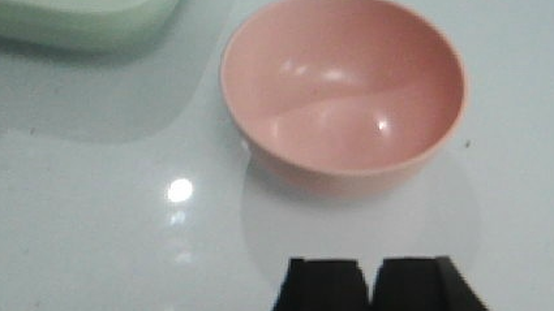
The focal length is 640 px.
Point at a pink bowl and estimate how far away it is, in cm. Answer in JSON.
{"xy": [343, 86], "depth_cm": 40.8}
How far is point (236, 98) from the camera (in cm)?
35.5
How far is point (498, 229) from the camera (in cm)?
37.0
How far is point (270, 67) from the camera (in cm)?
38.8
